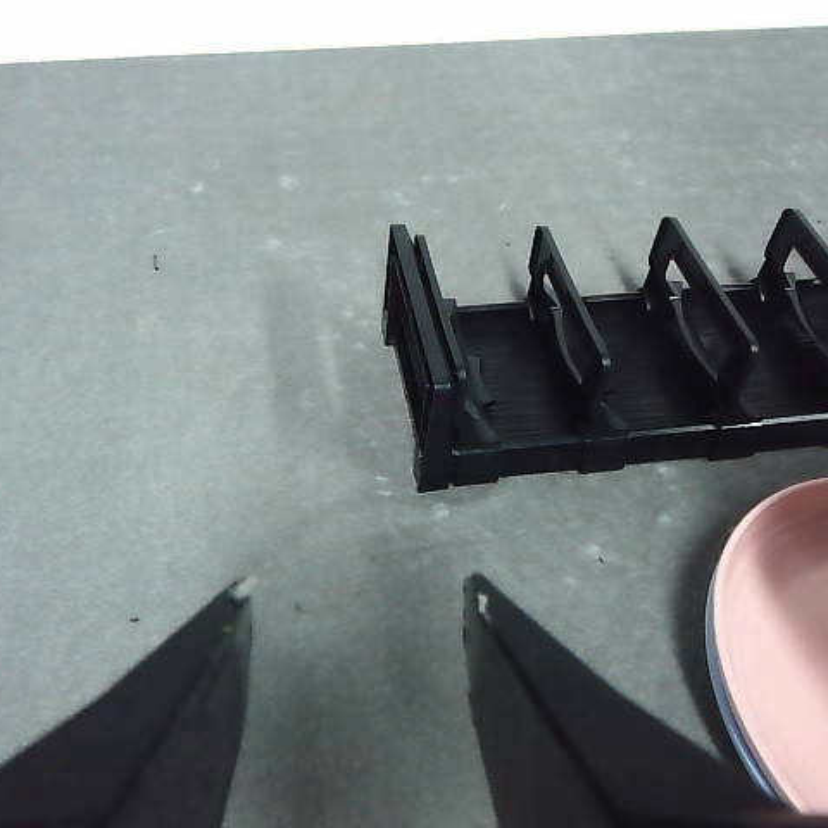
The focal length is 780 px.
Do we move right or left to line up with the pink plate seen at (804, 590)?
right
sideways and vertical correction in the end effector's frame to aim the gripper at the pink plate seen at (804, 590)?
20.3cm to the right, then 13.1cm down
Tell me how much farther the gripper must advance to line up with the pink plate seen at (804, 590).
about 20.6cm
